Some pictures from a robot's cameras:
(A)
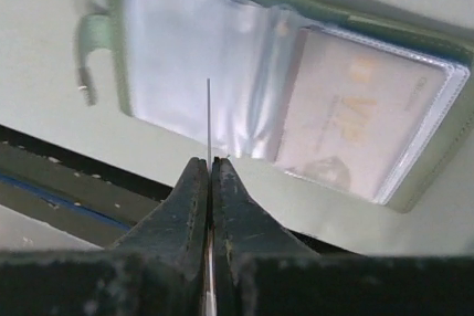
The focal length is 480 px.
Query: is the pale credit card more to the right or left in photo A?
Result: right
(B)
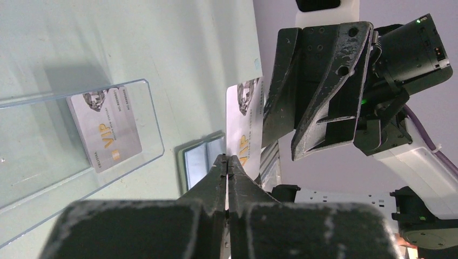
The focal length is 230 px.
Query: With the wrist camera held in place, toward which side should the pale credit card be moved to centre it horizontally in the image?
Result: right
